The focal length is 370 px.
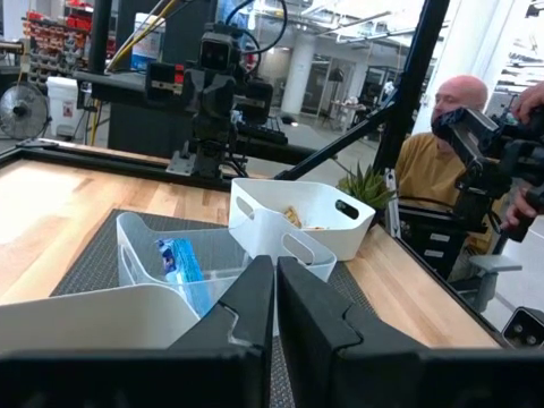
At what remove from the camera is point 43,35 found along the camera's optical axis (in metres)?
2.706

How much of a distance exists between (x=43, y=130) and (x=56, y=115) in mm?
157

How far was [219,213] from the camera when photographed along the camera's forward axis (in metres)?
0.624

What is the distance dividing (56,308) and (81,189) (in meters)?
0.416

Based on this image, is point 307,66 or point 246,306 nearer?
point 246,306

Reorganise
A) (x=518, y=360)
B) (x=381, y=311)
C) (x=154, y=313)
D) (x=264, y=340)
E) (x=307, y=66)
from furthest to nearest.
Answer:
1. (x=307, y=66)
2. (x=381, y=311)
3. (x=154, y=313)
4. (x=264, y=340)
5. (x=518, y=360)

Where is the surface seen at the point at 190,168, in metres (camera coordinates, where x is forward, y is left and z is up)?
(0.730, 0.164, 0.072)

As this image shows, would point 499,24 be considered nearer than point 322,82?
Yes

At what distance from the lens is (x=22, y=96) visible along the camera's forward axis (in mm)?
2591

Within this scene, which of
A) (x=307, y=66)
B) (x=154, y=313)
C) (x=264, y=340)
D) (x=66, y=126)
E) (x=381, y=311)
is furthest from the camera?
(x=307, y=66)

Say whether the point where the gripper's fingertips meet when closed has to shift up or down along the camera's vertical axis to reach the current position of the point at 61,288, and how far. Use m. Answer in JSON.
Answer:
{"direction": "down", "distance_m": 0.072}

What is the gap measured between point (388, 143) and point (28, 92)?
9.356 ft

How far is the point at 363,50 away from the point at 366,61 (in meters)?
0.115

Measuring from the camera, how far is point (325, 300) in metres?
0.076

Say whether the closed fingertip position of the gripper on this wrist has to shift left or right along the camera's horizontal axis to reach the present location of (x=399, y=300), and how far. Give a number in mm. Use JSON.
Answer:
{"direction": "right", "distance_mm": 166}

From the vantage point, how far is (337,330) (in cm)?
6.4

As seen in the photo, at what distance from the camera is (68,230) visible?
0.474 m

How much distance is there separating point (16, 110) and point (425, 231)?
295.3 cm

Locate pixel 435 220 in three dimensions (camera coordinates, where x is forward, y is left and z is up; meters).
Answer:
(0.865, -0.370, -0.038)

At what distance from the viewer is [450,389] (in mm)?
37

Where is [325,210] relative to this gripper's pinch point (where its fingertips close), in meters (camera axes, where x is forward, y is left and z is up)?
(0.554, -0.093, 0.009)

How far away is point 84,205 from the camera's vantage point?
1.773 feet

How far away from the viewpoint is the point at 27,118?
8.635ft

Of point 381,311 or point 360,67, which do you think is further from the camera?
point 360,67

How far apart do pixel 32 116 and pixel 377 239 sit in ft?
9.569

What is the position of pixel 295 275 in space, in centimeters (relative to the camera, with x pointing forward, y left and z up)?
(9.0, -0.5, -1.8)

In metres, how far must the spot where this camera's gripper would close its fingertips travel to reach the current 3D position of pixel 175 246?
0.318
